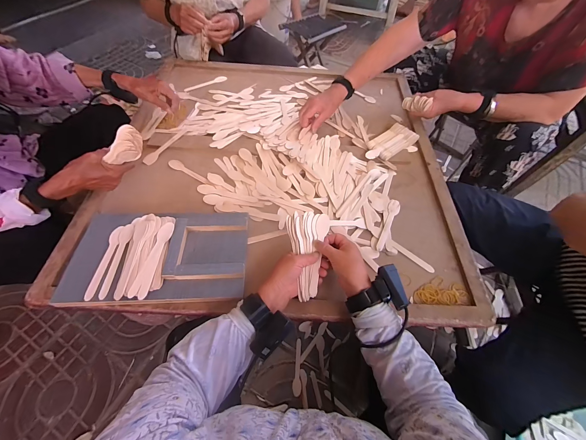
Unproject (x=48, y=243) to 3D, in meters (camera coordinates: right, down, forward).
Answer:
(-0.529, 0.050, 0.538)

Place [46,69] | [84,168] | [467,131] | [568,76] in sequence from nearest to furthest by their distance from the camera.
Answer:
[84,168], [568,76], [46,69], [467,131]

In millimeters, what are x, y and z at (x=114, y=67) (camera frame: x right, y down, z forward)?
(-1222, -1048, 1705)

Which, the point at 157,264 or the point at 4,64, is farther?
the point at 4,64

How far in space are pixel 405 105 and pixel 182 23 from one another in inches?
30.53

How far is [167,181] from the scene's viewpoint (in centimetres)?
62.1

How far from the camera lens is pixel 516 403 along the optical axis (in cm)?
44.2

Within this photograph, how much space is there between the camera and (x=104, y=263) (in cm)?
47.1

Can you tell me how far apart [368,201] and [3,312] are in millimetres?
1266

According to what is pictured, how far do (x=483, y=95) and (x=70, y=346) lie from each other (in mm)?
1411

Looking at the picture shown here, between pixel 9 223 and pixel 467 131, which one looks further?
pixel 467 131

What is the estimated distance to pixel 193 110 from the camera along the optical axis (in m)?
0.78

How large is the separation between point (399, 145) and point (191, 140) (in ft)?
1.90

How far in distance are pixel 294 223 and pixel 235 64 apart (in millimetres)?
761

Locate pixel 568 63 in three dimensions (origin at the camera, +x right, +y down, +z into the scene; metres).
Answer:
(0.641, -0.365, 0.576)

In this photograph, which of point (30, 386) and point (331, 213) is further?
point (30, 386)

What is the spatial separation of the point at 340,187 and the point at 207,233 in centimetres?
33.1

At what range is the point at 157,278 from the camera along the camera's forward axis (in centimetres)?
45.2

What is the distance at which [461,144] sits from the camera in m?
1.27

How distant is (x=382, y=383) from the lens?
369mm

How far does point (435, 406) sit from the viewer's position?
1.046 ft

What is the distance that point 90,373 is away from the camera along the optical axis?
0.76m

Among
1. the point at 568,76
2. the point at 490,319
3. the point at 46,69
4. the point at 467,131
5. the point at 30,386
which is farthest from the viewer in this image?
the point at 467,131
